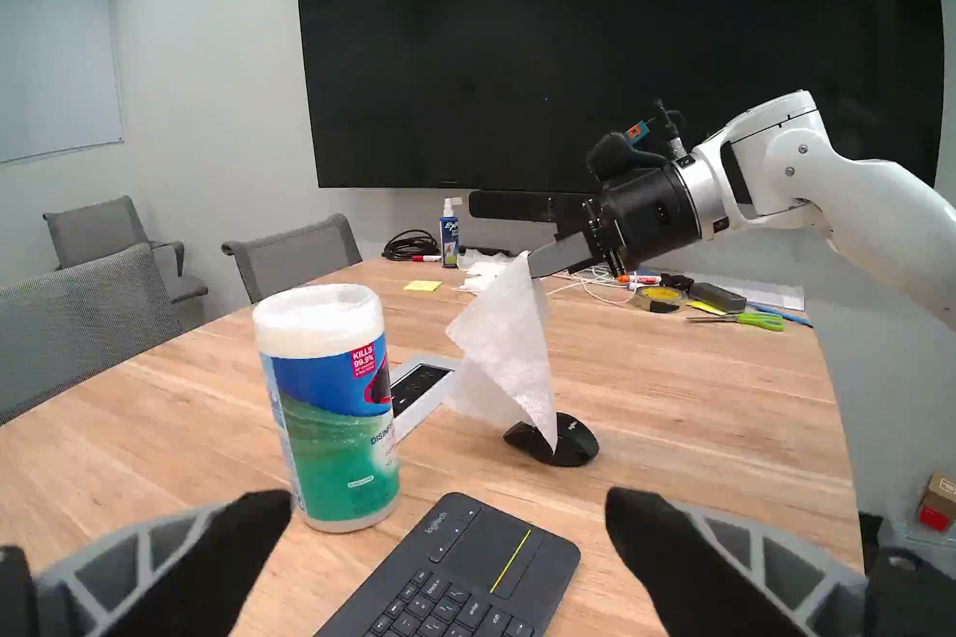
The black Logitech mouse at (577, 443) is not as close as the disinfecting wipe at (320, 337) to which side edge of the photo, right or left?
left
Would tapping the disinfecting wipe at (320, 337) from the left move it closer to the middle of the image?
yes
